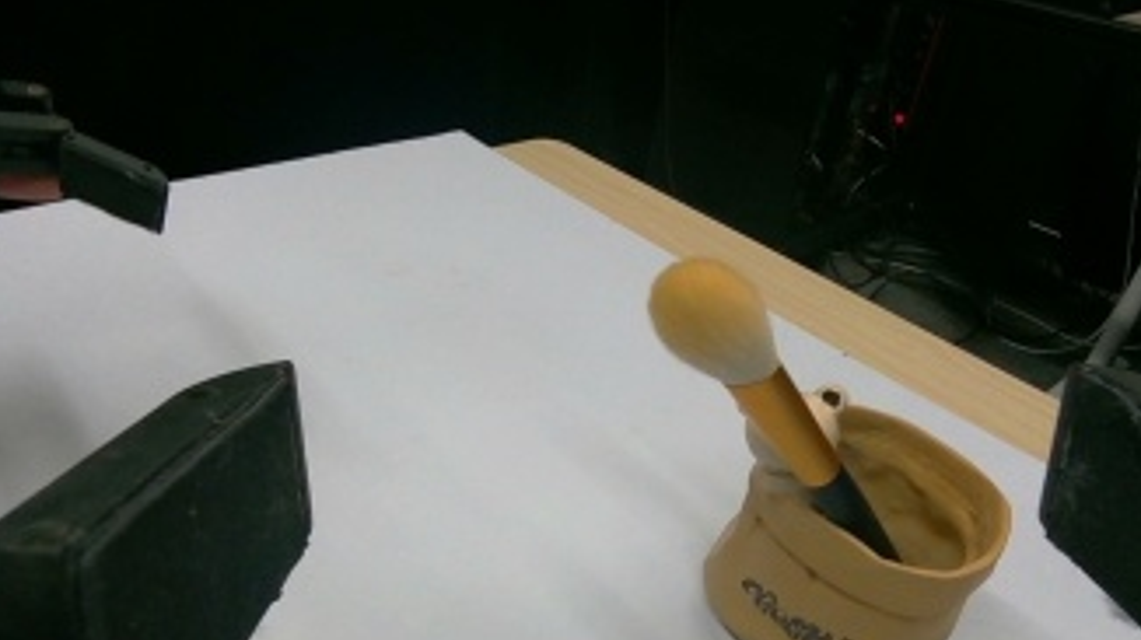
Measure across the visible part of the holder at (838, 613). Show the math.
Real span ≈ 7.1 cm
Opposite edges: (750, 486), (954, 622)
Apparent span = √((954 − 750)² + (622 − 486)²) = 245 px
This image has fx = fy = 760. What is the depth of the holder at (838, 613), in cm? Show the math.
Depth = focal length × real span ÷ apparent span = 760 × 7.1 ÷ 245 = 22.0 cm
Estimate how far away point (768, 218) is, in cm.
172.8
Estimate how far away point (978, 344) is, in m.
1.69
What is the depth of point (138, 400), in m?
0.35
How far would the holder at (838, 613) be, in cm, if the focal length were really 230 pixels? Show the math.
Depth = focal length × real span ÷ apparent span = 230 × 7.1 ÷ 245 = 6.7 cm
